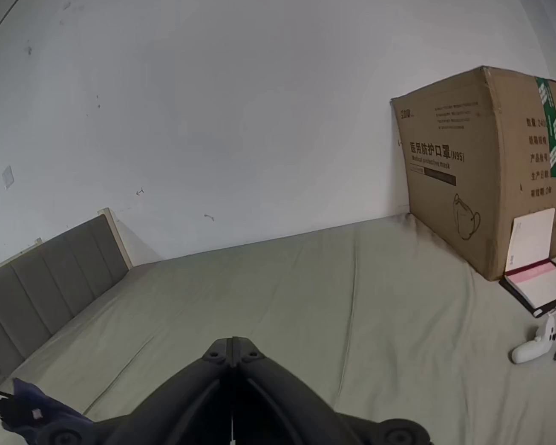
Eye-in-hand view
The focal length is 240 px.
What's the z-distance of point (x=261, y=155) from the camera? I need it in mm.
It's roughly 1014 mm from the lens.
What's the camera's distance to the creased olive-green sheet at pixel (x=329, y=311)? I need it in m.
The depth is 0.537 m.
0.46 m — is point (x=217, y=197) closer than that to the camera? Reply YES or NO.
NO.
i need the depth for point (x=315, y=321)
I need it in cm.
Close to 51.4 cm.
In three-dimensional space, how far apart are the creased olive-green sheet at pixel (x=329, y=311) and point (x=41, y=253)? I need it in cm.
About 108.8 cm apart.
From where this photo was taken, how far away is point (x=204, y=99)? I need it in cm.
Roughly 94.8 cm.
